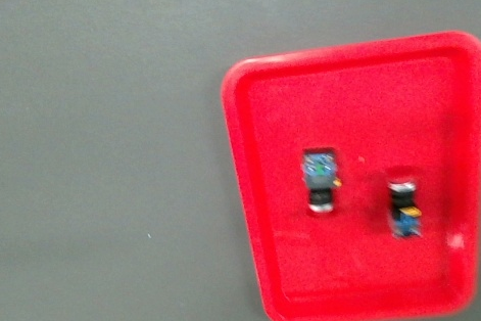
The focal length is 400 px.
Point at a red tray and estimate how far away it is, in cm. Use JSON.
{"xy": [397, 106], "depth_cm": 42.9}
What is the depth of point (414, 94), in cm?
42.3
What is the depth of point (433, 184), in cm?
46.5
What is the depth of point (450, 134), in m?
0.44
